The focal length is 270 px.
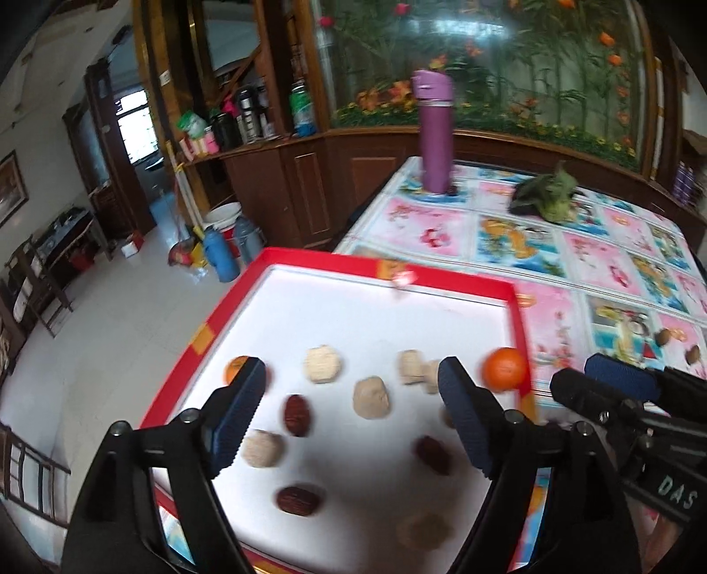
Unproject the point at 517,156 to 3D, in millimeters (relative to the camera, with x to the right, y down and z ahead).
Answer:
(735, -594, 921)

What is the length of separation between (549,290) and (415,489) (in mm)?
242

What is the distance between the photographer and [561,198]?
0.991 feet

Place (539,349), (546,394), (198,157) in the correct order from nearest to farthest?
1. (546,394)
2. (539,349)
3. (198,157)

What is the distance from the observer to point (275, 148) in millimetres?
1166

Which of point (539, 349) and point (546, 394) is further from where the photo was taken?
point (539, 349)

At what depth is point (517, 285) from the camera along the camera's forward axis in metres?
0.253

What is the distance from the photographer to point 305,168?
1.285 m

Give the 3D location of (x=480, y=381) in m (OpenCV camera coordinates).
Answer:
(0.097, 0.068, 0.178)

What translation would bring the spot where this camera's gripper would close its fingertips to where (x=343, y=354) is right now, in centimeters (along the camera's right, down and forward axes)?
(-0.5, 1.5, 7.8)

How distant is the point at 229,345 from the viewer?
220mm

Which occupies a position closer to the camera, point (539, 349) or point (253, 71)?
point (539, 349)

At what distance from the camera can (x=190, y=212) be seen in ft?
5.453

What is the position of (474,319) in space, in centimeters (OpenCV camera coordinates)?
(11.1, 2.5, 22.4)

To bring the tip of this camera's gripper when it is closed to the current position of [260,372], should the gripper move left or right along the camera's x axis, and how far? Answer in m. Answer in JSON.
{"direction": "left", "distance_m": 0.037}

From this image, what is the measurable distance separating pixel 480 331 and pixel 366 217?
0.734ft

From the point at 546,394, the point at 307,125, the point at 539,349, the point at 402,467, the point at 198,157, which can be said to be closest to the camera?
the point at 402,467

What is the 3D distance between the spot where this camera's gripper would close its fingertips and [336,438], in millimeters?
68

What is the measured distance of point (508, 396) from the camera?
165 millimetres

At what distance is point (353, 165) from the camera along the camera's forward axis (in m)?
1.268

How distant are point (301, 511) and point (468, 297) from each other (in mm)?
221

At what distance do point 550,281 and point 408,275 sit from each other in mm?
178

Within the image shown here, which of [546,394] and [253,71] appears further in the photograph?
[253,71]

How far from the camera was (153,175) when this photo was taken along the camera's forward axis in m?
2.878

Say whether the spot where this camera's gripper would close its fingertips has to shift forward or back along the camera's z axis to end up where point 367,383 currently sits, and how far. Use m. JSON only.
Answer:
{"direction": "forward", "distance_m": 0.038}

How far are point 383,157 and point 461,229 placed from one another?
3.309 ft

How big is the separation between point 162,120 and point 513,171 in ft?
6.857
